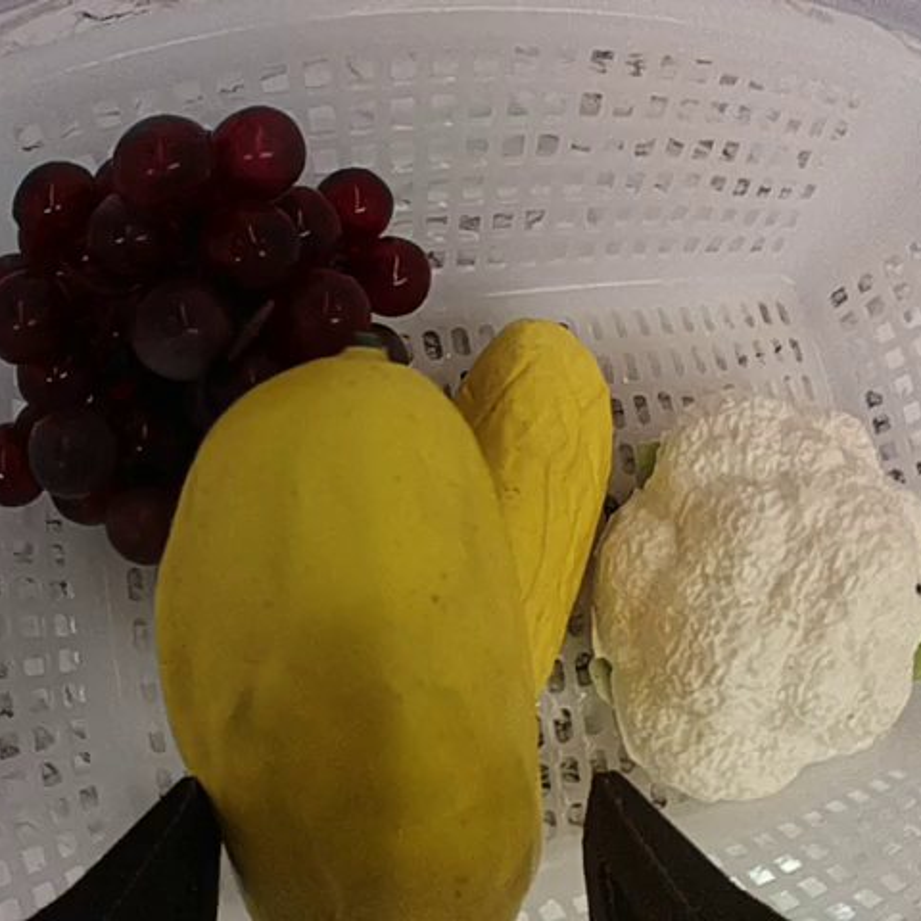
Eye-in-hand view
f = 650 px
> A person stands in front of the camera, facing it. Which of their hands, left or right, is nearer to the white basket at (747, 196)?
left
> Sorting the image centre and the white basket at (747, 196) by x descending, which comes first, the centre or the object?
the object
